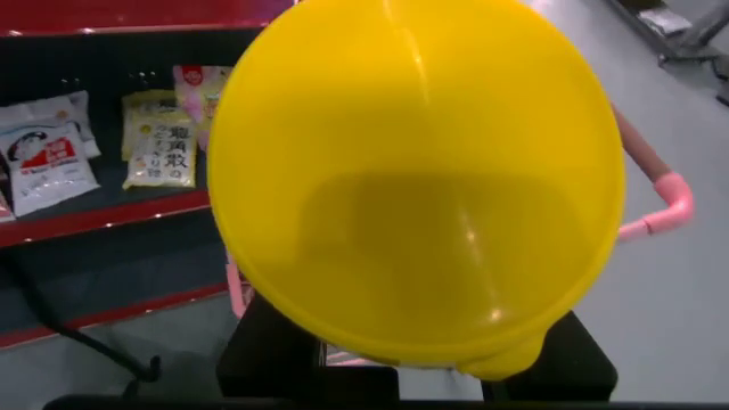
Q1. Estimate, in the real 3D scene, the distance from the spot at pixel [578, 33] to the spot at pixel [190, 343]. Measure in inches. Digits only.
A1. 105.9

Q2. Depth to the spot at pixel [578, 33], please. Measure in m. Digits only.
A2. 2.333

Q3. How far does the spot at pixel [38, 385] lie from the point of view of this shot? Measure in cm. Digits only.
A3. 98.2

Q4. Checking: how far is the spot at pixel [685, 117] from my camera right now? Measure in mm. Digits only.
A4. 2170

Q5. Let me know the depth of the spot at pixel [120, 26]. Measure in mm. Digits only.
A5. 432

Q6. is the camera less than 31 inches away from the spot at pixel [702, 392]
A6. Nope

